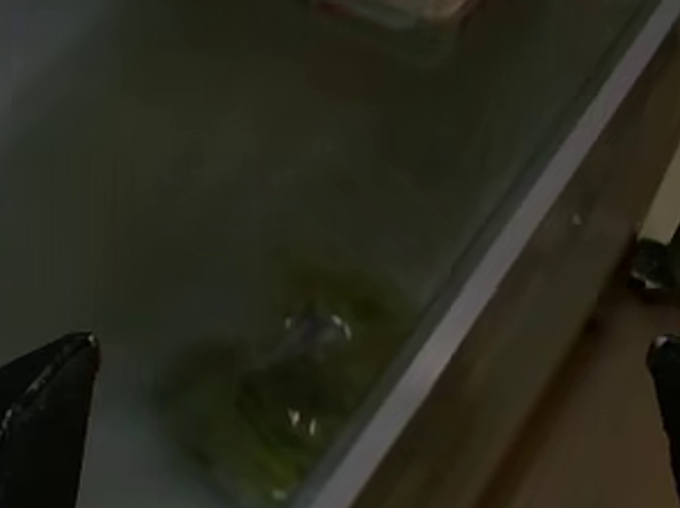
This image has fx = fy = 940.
Give me the depth of the surface at column 584, row 106. Answer in millimetres. Just the number.
=> 494
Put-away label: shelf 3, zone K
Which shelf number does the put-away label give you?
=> The label gives shelf 3.
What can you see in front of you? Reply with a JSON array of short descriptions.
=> ["pale straight edge running diagonally", "blurry item with shiny highlights", "partly visible clear item at the top", "dark object at the right edge", "two gripper fingers"]
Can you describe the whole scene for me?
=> The view is dim and blurry, looking down into what seems to be a drawer or bin with a pale edge running diagonally. A greenish item with shiny highlights lies near the bottom, and part of a clear item shows at the top. My two gripper fingers reach in from the left and right, with a brownish area beyond the edge.
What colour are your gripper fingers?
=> Black
Is it more than 300 millimeters from the camera to the point located at column 445, row 364?
=> Yes.
